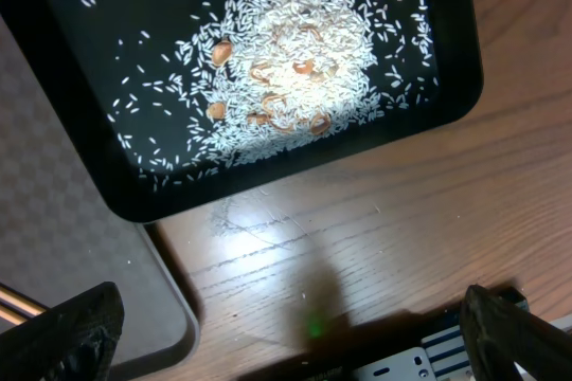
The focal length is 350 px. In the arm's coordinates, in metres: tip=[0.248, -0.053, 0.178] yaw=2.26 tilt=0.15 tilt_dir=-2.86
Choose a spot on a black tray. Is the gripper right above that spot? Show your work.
Black tray: at (143, 205)
Where the gripper would land: (275, 169)
Gap right in the image: about -0.103 m
Gap up in the image: about -0.029 m
Image right, in the arm's axes = (cos(yaw), sin(yaw)) = (cos(2.26), sin(2.26)) = (-0.636, 0.772)
Image up, in the arm's axes = (-sin(yaw), cos(yaw)) = (-0.772, -0.636)
Move = gap right * image right + gap up * image up = -0.103 * (-0.636, 0.772) + (-0.029) * (-0.772, -0.636) = (0.088, -0.061) m
New position = tip + move = (0.248, -0.053) + (0.088, -0.061) = (0.336, -0.114) m
Distance to move = sqrt(0.088^2 + (-0.061)^2) = 0.107 m
Lined up (within 0.02 m)? 0.107 >= 0.02, so no
